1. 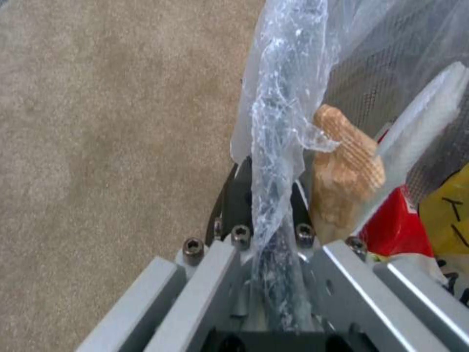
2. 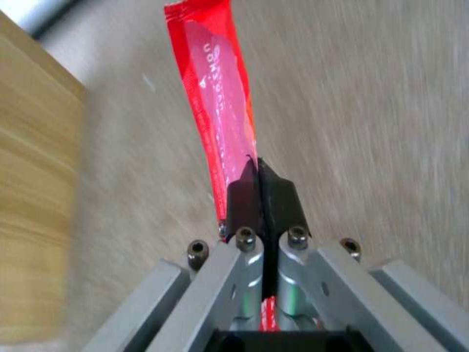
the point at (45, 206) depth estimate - 39 centimetres
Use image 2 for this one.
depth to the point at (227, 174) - 15 centimetres
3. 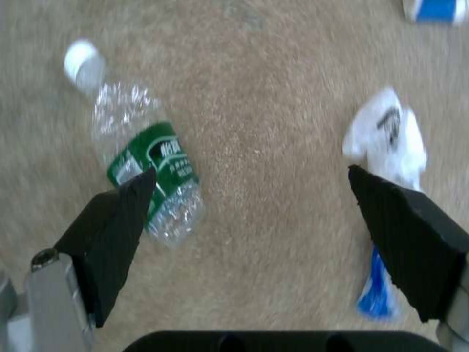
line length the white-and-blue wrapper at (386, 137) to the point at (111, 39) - 34 centimetres
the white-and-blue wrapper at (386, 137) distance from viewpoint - 29 centimetres
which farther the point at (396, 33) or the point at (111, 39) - the point at (396, 33)
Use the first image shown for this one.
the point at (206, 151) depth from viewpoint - 46 centimetres
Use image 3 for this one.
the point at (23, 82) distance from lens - 26 centimetres
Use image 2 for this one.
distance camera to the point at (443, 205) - 23 centimetres
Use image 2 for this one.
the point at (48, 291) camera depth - 37 centimetres
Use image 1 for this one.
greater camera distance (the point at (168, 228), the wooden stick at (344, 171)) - the point at (168, 228)
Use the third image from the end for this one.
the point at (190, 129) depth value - 46 centimetres
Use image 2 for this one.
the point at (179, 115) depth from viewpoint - 37 centimetres
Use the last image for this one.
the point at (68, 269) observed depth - 7 centimetres
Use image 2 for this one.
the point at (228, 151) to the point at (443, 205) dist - 23 centimetres
